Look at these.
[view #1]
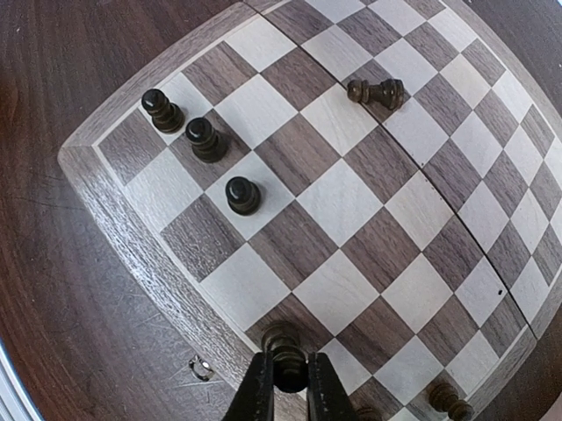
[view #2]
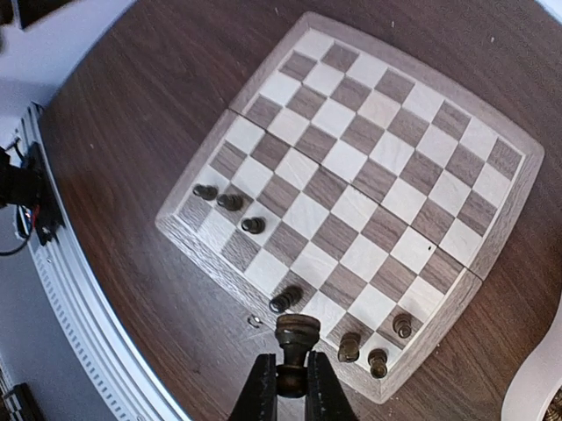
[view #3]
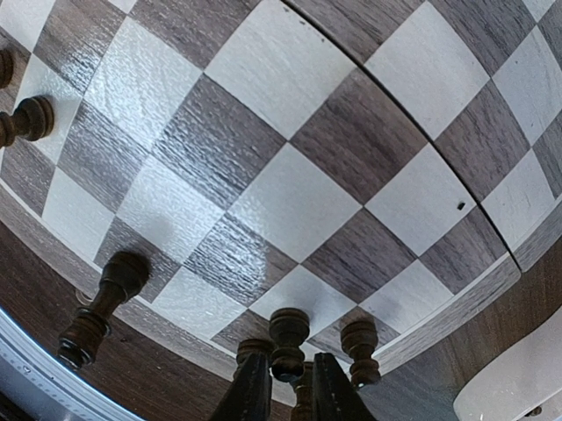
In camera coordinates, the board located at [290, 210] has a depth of 92 mm.
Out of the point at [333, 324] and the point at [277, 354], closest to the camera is the point at [277, 354].
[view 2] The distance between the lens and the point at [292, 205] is 259 mm.
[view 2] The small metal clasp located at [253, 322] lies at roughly 280 mm from the camera.
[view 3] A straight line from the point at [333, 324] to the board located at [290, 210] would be 55 mm long.
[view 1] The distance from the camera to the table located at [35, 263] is 150 mm.
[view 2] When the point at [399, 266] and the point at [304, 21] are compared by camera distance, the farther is the point at [304, 21].
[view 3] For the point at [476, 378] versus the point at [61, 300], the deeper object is the point at [476, 378].
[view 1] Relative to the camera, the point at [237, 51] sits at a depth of 145 mm.
